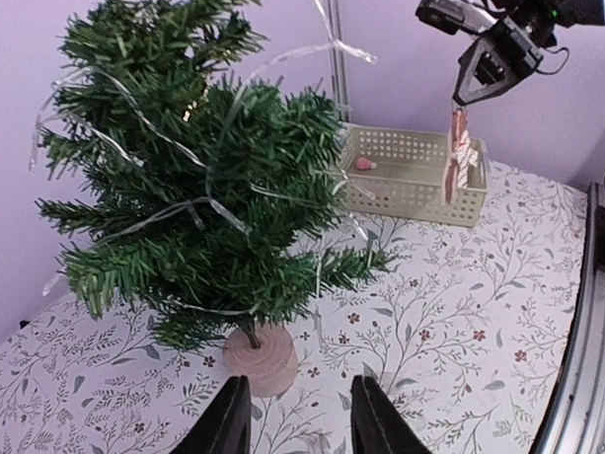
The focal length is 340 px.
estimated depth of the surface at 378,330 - 412 millimetres
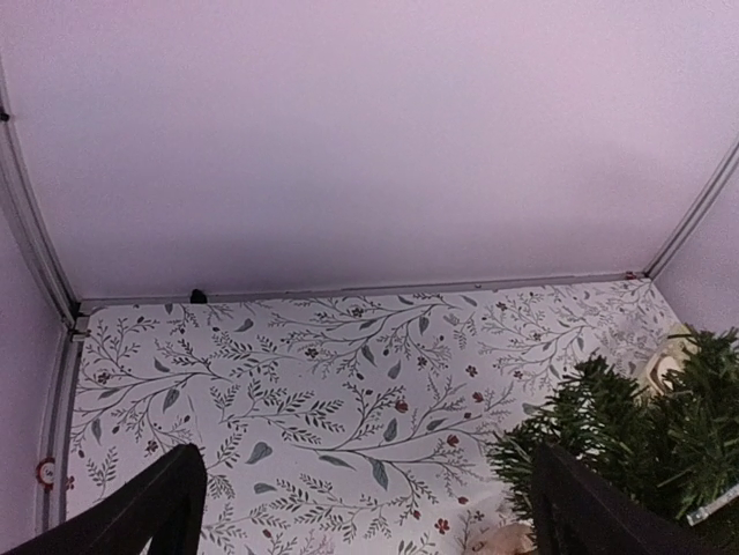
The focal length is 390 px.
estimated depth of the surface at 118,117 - 312 millimetres
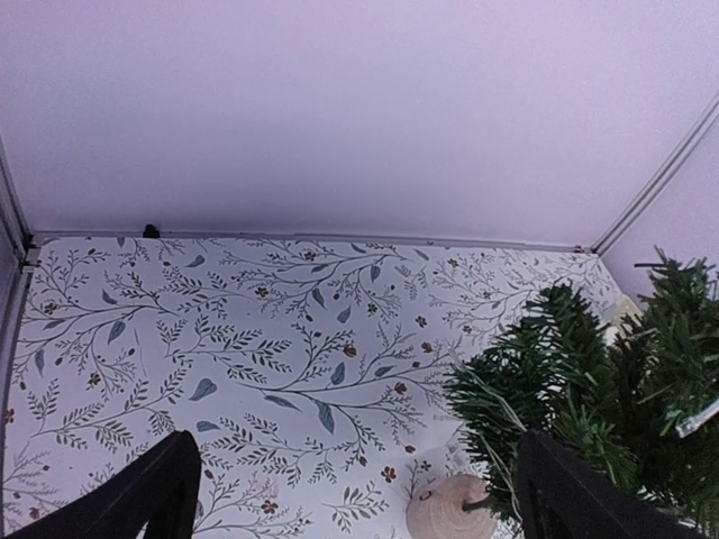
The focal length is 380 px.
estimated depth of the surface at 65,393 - 292 millimetres
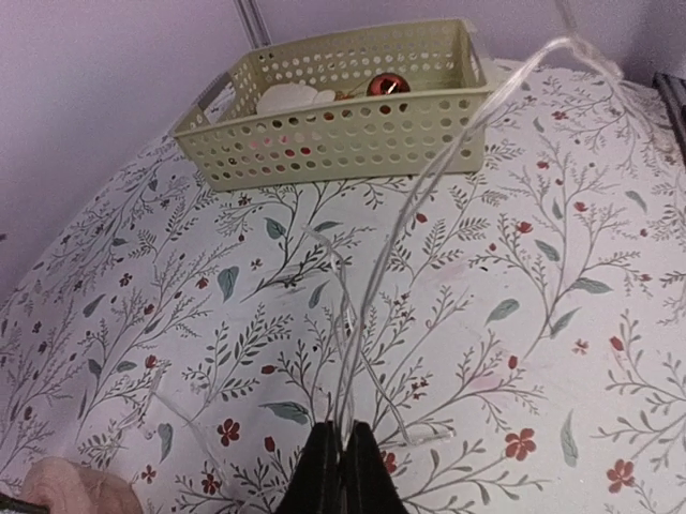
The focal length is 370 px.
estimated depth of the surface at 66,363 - 264 millimetres
